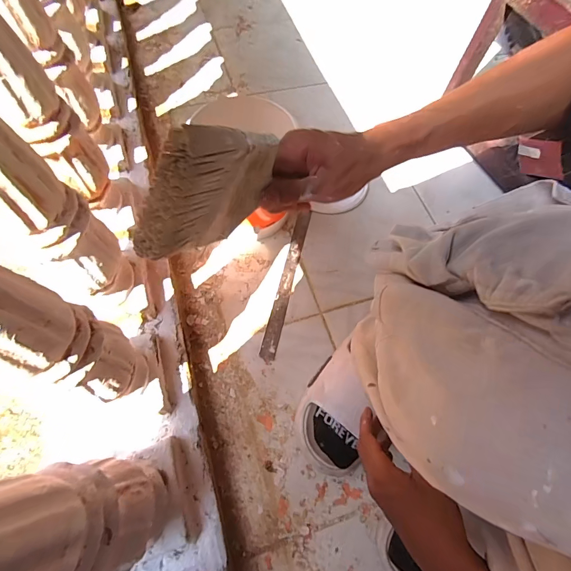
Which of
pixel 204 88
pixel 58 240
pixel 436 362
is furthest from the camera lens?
pixel 204 88

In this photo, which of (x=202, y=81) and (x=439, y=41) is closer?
(x=202, y=81)

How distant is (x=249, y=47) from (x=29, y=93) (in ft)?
2.412

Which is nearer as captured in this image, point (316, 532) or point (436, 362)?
point (436, 362)

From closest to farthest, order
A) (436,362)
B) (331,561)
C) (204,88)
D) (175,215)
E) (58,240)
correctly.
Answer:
(436,362) → (175,215) → (58,240) → (331,561) → (204,88)

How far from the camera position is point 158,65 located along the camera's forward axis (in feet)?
2.960

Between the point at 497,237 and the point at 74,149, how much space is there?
516 millimetres

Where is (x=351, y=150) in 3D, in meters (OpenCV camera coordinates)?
(0.057, -0.116, 0.301)

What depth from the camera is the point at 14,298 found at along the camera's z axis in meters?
0.245

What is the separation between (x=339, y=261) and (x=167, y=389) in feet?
1.252

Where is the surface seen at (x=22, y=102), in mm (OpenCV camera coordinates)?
(-298, -207, 396)

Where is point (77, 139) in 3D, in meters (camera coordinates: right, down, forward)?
(-0.281, -0.197, 0.471)

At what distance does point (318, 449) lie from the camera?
49.1cm

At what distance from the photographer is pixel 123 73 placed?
0.811 meters

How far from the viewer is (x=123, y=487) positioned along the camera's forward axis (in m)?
0.317

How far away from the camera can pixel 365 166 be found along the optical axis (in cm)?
30.8

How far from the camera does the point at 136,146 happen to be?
2.357ft

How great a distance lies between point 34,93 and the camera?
1.304 feet

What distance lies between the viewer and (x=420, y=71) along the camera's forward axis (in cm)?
160.7

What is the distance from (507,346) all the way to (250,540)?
0.499 m

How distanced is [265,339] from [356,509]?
0.282 metres

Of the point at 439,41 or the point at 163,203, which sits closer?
the point at 163,203

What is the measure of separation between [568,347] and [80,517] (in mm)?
302
